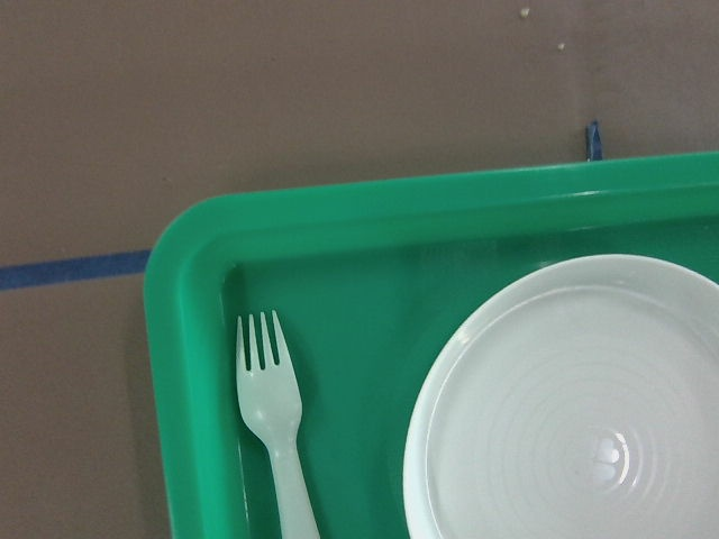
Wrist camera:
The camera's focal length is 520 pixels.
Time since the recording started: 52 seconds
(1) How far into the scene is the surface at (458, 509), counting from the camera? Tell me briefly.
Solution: The depth is 0.223 metres.
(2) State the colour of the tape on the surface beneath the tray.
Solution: The tape is blue.
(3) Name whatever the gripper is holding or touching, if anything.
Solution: Nothing visible
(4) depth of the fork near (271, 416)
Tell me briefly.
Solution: Its depth is about 0.221 metres.
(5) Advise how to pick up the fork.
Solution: Grasp the fork gently by its handle and lift it straight up, keeping clear of the tines.
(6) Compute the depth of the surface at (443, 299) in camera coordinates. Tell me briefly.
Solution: 0.237 metres from the camera.
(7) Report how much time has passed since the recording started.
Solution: 52 seconds have passed since the recording started.
